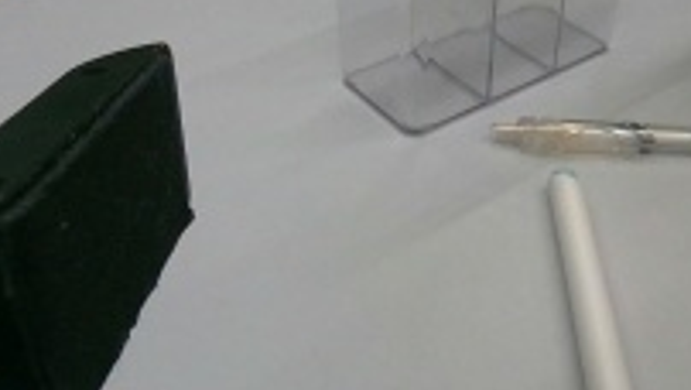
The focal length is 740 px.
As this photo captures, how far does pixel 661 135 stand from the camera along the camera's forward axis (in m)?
0.29

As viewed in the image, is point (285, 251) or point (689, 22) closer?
point (285, 251)

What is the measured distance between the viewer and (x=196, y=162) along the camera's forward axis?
0.32 metres

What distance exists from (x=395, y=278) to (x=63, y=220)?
191 mm

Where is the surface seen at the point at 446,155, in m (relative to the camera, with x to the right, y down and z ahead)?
(0.042, -0.017, 0.306)

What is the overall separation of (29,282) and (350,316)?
183mm

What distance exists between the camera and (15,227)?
0.07 metres

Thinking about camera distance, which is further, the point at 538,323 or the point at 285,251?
the point at 285,251

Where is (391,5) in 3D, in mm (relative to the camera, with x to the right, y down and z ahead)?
(18, -75, 286)

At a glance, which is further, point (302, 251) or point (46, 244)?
point (302, 251)

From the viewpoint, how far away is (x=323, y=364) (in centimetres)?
23.5

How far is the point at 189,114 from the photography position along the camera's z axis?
1.119ft

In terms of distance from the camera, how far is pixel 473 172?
297mm

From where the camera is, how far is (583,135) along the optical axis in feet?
0.98

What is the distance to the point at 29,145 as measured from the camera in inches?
2.96

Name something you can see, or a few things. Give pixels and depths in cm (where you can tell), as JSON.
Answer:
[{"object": "white pen", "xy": [596, 360], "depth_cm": 21.4}, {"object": "clear pen", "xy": [631, 138]}]

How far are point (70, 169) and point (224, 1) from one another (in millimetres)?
368

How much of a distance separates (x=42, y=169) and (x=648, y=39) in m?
0.36
